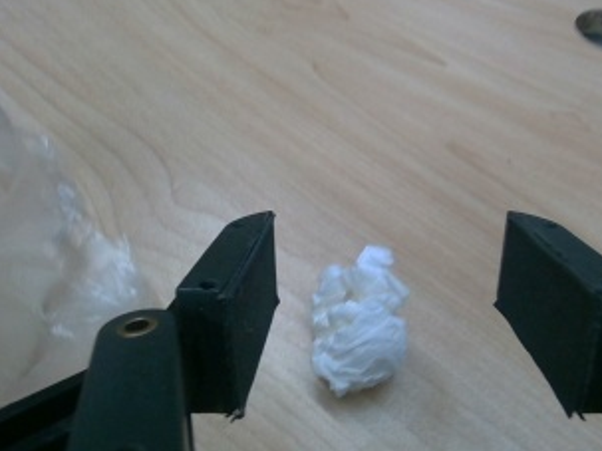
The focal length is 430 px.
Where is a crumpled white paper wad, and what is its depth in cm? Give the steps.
Pixel: (360, 320)
Edge pixels: (360, 253), (360, 390)
Apparent span = 390 - 253 = 137 px
Actual span ~ 4.3 cm
Distance = focal length * actual span / apparent span = 430 * 4.3 / 137 = 13.5 cm
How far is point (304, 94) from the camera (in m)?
0.229
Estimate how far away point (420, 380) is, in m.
0.147
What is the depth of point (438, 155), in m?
0.206
